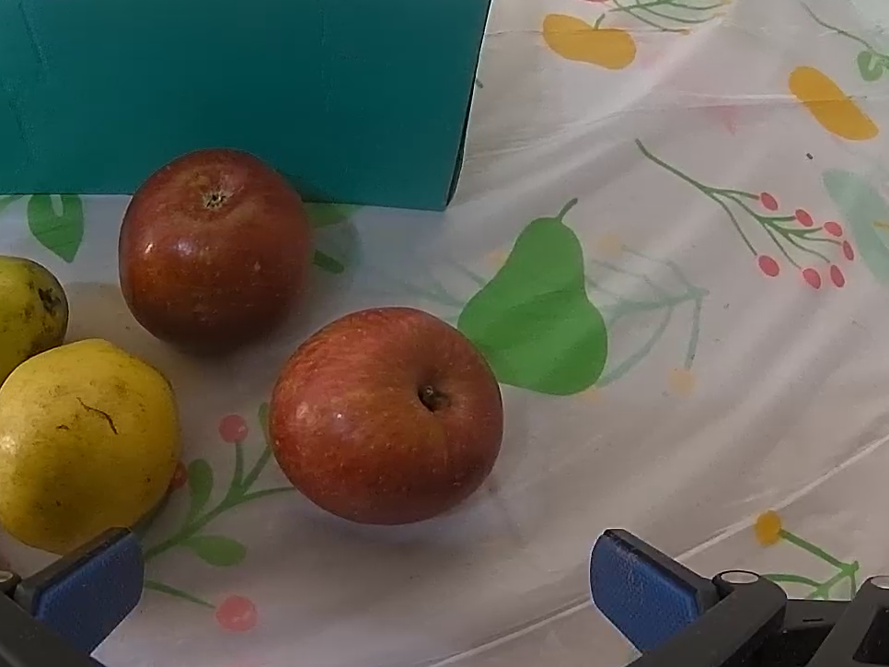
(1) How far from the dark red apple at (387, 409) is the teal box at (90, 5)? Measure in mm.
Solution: 164 millimeters
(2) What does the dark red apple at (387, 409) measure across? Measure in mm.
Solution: 68 millimeters
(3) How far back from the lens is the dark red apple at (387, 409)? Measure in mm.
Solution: 182 millimeters
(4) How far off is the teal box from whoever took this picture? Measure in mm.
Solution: 192 millimeters
